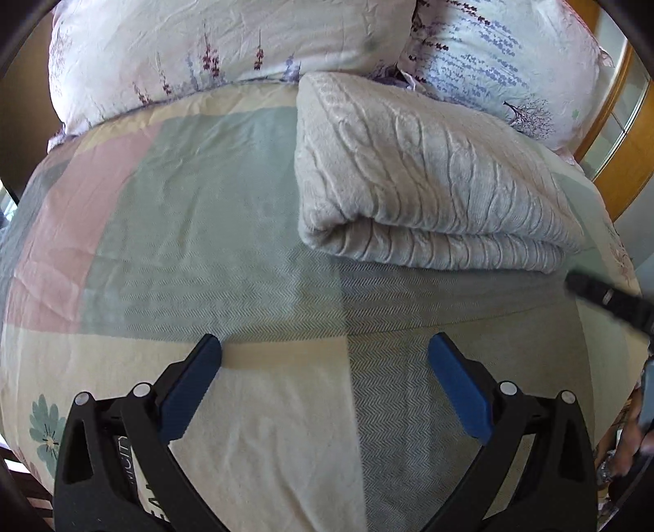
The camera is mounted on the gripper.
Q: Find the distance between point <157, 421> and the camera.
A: The picture puts point <157, 421> at a depth of 0.053 m.
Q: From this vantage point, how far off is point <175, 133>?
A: The estimated depth of point <175, 133> from the camera is 0.189 m.
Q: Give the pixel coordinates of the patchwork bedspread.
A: <196, 221>
